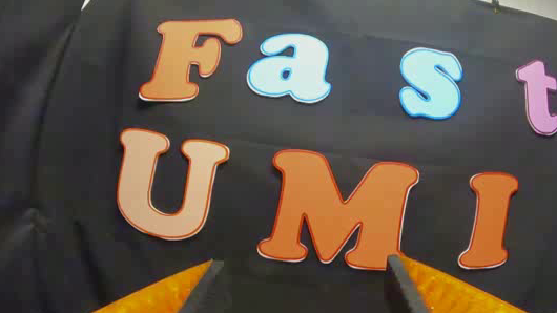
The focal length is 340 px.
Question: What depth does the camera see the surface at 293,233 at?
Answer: About 758 millimeters.

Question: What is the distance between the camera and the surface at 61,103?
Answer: About 792 millimeters.

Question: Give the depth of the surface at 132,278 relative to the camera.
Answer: About 783 millimeters.

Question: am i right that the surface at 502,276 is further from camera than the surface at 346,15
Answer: No.

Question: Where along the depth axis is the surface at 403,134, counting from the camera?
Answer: About 774 millimeters.

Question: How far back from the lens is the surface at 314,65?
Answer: About 831 millimeters.

